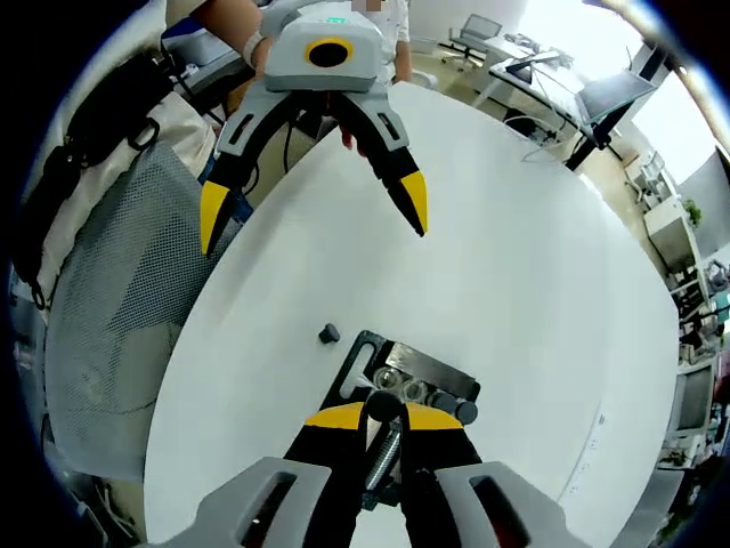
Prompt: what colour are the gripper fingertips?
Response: Yellow and black

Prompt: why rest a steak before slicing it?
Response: Resting lets the juices settle so less runs out when you cut it.

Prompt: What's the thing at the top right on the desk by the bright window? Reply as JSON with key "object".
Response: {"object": "computer monitor"}

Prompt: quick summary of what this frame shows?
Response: A fisheye view of a lab or office where two grippers reach over a white table holding a dark rack of small parts, with a person at the far edge.

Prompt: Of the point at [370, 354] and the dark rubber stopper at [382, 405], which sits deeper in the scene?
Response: the point at [370, 354]

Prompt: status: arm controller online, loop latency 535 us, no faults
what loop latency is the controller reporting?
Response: 535 us

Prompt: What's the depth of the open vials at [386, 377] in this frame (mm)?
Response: 175 millimeters

